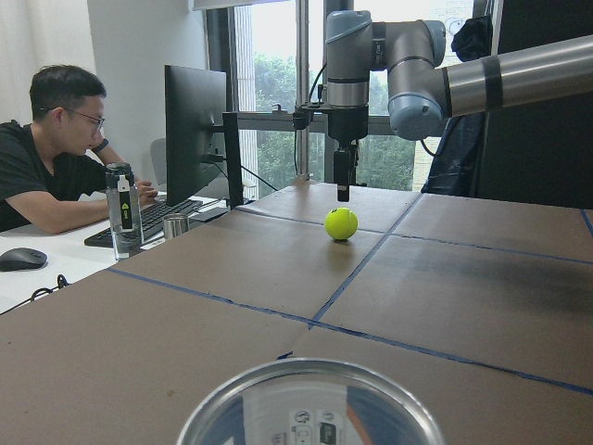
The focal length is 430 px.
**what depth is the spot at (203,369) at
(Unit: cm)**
Roughly 49.5cm from the viewpoint.

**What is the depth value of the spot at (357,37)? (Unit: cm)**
About 65.5cm from the camera.

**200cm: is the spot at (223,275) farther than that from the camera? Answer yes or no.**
No.

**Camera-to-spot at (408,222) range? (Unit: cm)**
It's roughly 101.5cm from the lens.

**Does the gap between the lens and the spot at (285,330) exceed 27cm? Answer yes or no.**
Yes.

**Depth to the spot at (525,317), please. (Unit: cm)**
Approximately 59.6cm.

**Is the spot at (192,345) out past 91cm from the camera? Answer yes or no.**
No.

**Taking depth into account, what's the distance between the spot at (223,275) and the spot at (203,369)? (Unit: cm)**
Approximately 25.5cm.

